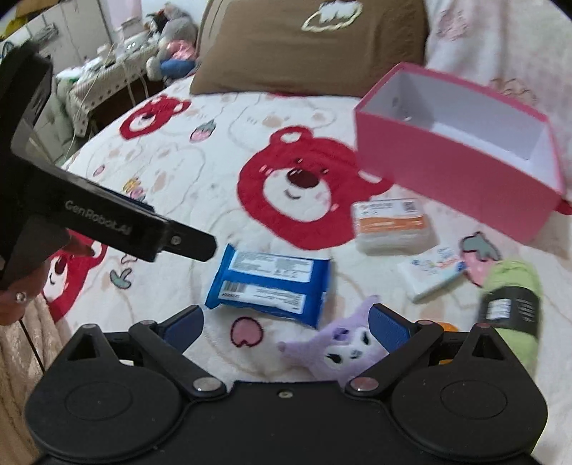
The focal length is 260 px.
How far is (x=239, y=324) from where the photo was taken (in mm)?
270

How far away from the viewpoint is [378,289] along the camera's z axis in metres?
0.272

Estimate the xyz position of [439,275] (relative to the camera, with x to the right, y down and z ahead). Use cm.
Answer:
(16.3, 3.0, 24.7)

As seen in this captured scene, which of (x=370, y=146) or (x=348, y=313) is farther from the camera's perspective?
(x=370, y=146)

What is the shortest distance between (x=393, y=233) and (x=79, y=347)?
0.290m

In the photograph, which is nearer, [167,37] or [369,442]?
[369,442]

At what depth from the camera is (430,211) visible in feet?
1.031

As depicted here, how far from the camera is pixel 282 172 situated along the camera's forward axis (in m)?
0.397

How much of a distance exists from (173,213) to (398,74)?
1.458 feet

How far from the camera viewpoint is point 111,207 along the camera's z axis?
0.110 meters

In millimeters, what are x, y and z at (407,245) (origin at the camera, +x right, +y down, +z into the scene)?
(143, -3, 287)

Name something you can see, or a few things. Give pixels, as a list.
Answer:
- ring (20, 296)

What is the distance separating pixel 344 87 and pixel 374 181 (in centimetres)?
25.6

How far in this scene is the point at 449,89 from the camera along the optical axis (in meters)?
0.328

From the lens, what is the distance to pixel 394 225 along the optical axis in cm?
28.2

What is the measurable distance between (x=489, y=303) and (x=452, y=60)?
42.1cm

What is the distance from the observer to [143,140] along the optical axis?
22.29 inches

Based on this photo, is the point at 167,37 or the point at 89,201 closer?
the point at 89,201
